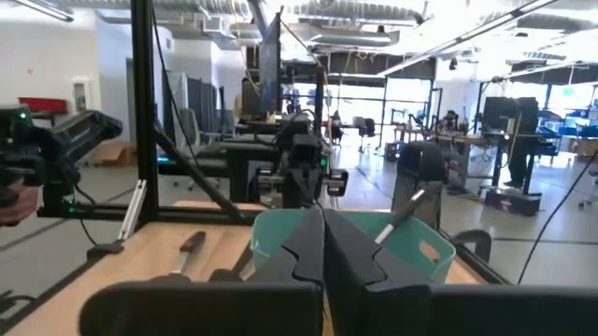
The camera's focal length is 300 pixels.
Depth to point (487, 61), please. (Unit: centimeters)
494.5 cm.

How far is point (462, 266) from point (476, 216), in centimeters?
338.5 cm.

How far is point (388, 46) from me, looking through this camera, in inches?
197.9 in.

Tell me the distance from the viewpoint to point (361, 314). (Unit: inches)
2.4 in.

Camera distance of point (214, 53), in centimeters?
525.1 cm.

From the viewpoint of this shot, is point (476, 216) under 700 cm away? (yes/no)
Yes.

